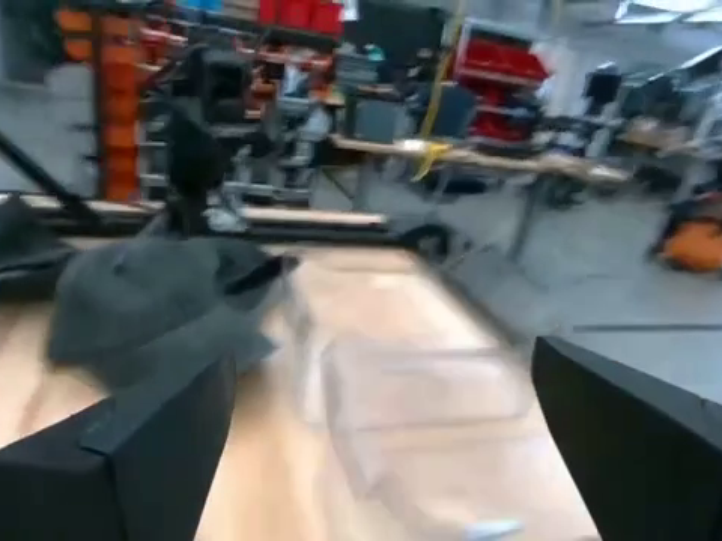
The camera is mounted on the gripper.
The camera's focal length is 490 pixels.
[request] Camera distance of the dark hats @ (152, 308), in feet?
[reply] 1.4
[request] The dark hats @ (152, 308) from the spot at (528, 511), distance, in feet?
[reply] 1.1
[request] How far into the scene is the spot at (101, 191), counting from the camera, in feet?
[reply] 8.9
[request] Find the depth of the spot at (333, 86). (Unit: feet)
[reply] 8.0
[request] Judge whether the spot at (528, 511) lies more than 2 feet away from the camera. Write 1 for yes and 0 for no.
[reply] 0
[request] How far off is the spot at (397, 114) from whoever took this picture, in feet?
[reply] 8.5
